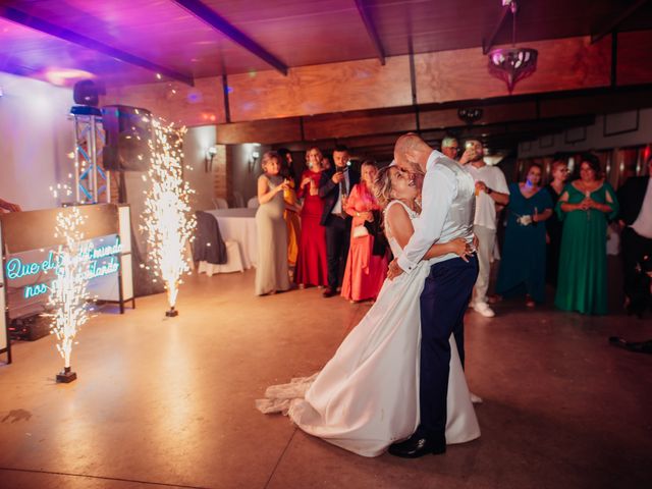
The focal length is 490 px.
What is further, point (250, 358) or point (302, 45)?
point (302, 45)

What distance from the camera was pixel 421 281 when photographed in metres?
2.31

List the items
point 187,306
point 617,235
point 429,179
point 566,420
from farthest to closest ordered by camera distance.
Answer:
point 617,235 → point 187,306 → point 566,420 → point 429,179

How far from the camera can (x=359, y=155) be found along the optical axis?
20109mm

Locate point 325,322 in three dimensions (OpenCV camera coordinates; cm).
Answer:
(0, 72, 456)

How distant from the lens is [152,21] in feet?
12.8

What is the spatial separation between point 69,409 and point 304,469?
5.16ft

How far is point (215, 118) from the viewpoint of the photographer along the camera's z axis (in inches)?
228

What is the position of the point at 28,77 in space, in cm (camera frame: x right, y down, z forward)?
(-347, -194, 574)

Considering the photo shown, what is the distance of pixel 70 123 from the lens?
648cm

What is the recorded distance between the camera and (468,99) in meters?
5.16

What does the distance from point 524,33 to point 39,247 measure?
4.75 meters

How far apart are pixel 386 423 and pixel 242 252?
18.0 ft

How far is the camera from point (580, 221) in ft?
15.3

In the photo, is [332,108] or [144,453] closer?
[144,453]

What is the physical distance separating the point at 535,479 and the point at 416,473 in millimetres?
505

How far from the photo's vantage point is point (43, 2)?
3508 mm

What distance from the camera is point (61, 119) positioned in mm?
6324

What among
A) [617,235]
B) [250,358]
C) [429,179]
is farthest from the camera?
[617,235]

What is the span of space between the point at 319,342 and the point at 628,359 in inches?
89.0

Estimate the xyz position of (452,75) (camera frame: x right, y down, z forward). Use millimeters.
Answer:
(1337, -1777, 5191)

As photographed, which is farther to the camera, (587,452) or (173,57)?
(173,57)

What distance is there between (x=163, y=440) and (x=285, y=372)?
1033mm
